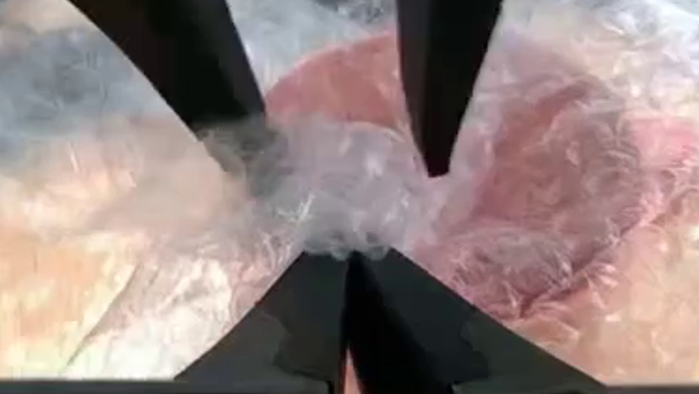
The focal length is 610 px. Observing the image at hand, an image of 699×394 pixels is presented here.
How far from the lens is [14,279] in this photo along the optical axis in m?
0.220

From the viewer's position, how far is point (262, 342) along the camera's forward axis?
2.59 inches

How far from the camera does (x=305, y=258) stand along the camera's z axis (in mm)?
93

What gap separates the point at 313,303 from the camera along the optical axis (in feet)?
0.253

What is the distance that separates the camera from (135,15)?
8.7cm

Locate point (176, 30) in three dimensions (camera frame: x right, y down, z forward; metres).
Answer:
(-0.027, -0.026, 0.091)

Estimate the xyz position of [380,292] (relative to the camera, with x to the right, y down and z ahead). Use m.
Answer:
(0.004, 0.013, 0.083)

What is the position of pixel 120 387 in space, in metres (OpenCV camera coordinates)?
(-0.013, 0.011, 0.035)

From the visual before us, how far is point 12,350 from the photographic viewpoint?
203 mm

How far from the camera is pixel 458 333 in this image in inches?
2.79

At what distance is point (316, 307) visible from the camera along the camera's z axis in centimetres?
7.6

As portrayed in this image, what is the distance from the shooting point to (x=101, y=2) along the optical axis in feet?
0.276
